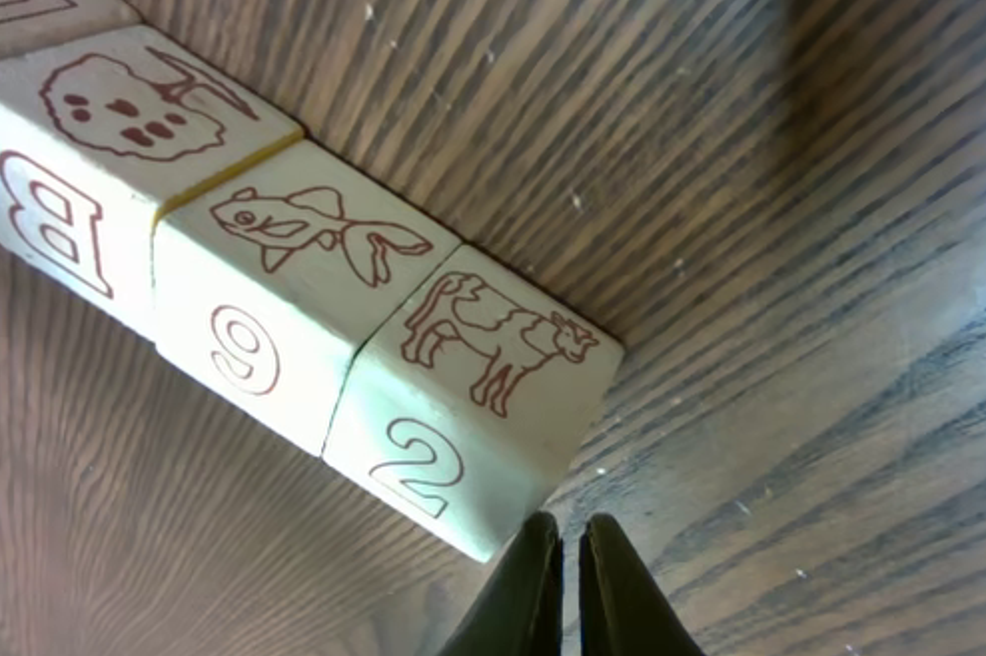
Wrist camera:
<question>Would a person facing the camera need to reach to their left to get the small pale block @ x=296, y=254?</question>
<answer>no</answer>
<question>Using only one horizontal arrow key, which one, left or right, walks a crosshair from the small pale block @ x=296, y=254 onto the lettered block @ x=104, y=126?</question>
<answer>left</answer>
<question>If a vertical line is drawn on the image halfway between the whitish block @ x=482, y=371 and the lettered block @ x=104, y=126, is the lettered block @ x=104, y=126 to its left or right?</question>
<answer>left</answer>
